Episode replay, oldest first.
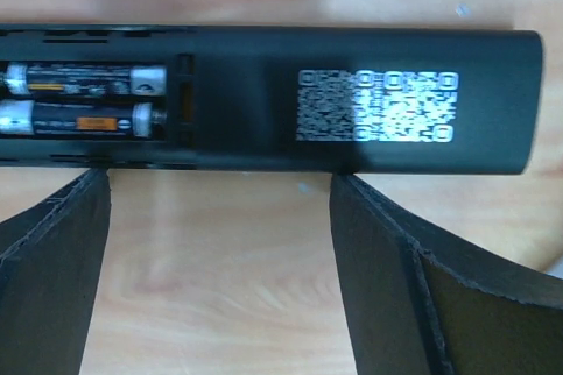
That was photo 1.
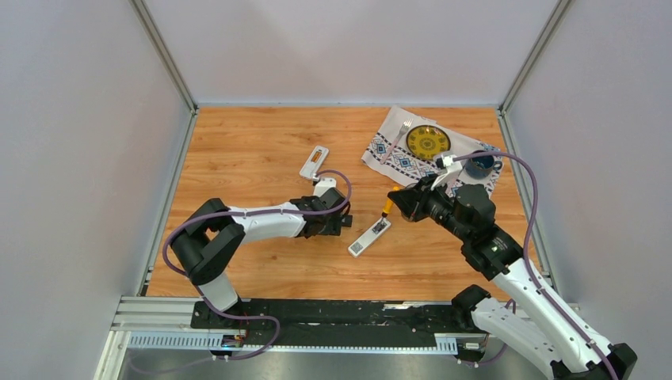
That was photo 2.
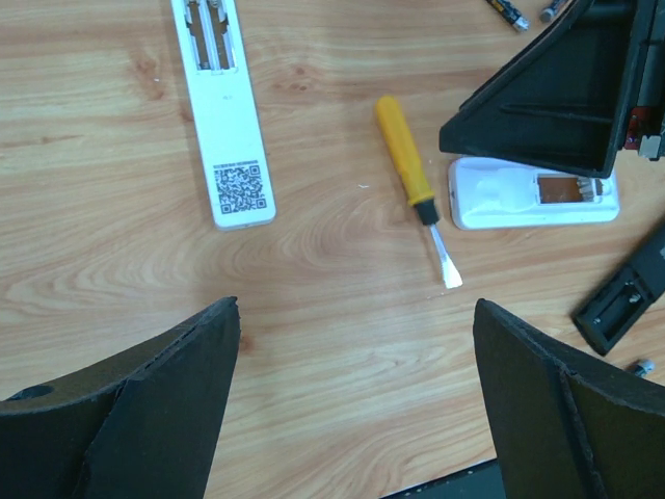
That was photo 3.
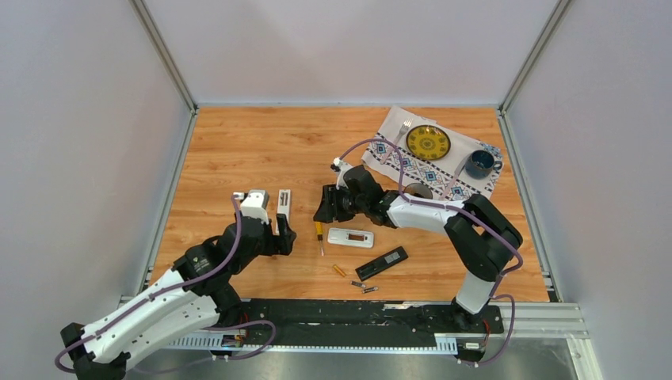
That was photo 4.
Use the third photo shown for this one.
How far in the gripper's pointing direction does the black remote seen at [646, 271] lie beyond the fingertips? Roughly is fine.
About 120 millimeters

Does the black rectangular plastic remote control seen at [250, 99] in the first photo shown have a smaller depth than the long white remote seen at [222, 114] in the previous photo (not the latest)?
Yes

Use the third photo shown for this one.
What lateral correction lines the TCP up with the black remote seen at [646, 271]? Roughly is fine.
Right by 216 millimeters

